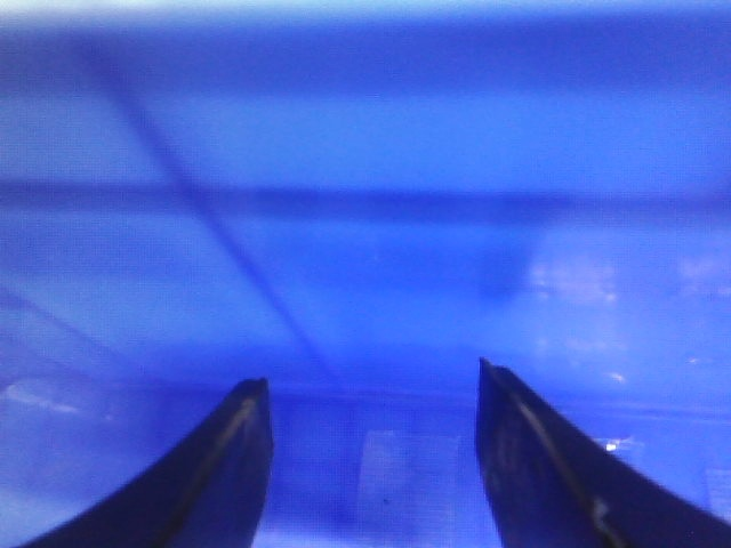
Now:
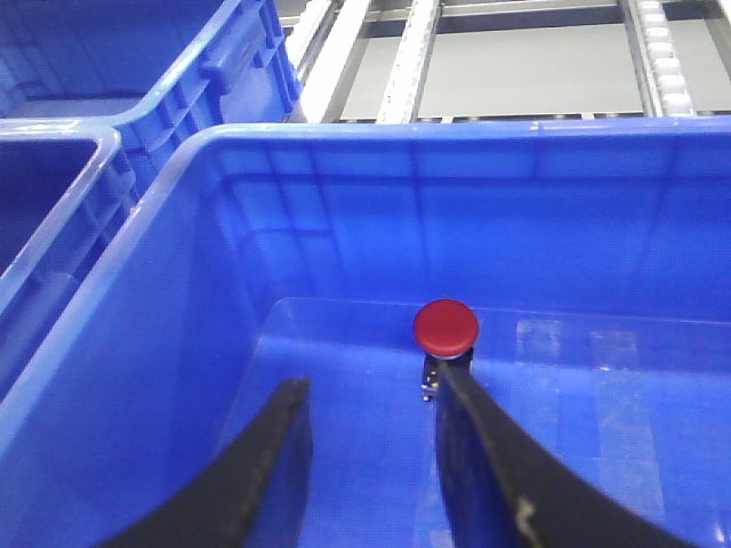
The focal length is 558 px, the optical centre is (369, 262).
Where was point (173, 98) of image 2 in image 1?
out of view
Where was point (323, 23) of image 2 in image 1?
out of view
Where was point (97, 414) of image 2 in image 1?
out of view
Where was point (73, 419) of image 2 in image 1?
out of view
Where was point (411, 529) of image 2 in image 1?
out of view
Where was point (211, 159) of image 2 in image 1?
out of view
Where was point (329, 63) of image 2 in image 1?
out of view
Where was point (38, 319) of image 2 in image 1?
out of view
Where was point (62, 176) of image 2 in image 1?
out of view
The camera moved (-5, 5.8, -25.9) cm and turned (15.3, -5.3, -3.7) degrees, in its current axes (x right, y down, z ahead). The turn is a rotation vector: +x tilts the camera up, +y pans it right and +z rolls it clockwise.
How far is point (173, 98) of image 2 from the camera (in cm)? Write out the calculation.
In image 1: out of view, so can't triangulate
Depth by eye ~ 40.8 cm
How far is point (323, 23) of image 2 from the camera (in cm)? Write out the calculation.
In image 1: out of view, so can't triangulate
Depth by eye ~ 82.3 cm
